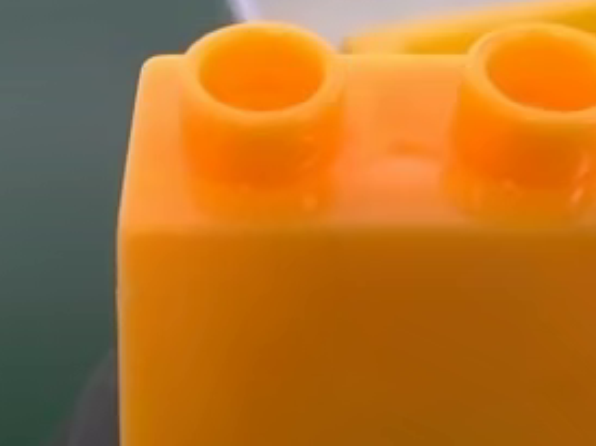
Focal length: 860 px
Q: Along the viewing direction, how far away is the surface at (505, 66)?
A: Estimated at 6.5 centimeters.
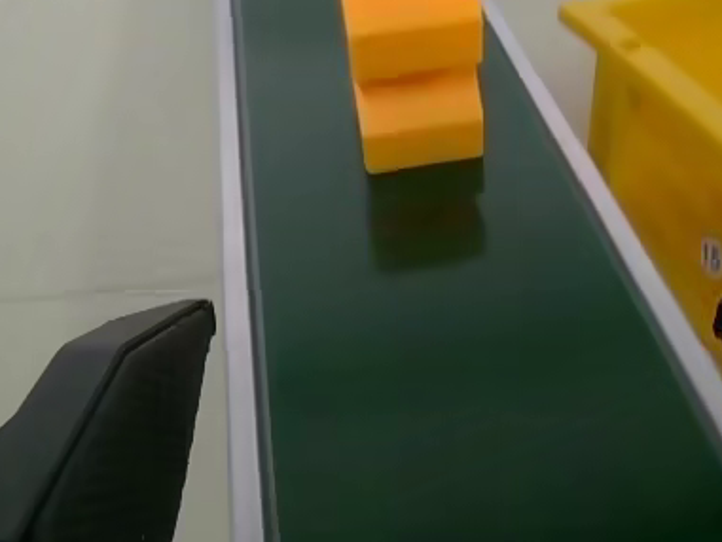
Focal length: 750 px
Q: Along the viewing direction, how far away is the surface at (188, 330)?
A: Estimated at 9.6 centimeters.
